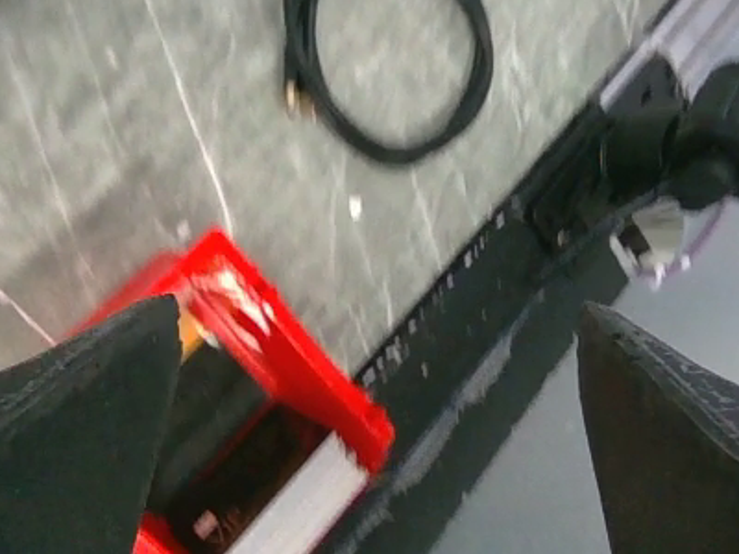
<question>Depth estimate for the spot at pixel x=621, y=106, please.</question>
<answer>roughly 60cm</answer>
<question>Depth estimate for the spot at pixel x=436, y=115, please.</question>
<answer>roughly 51cm</answer>
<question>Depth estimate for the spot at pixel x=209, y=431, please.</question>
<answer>roughly 43cm</answer>
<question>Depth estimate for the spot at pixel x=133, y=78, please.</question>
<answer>roughly 41cm</answer>
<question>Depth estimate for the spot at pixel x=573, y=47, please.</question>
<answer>roughly 58cm</answer>
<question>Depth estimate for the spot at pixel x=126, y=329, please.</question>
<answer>roughly 13cm</answer>
